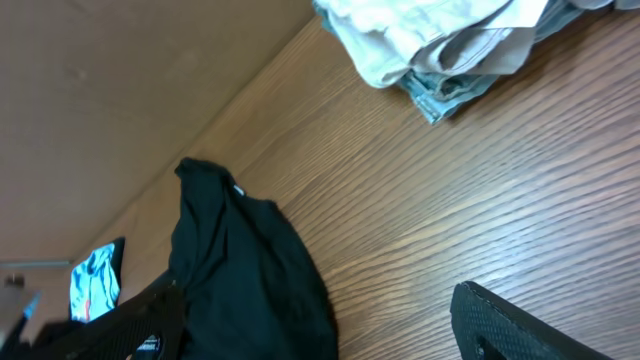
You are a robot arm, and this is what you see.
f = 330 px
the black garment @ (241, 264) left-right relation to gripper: Left.
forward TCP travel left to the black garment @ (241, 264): 30 centimeters.
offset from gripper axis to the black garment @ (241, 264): 11 centimeters to the left and 24 centimeters down.
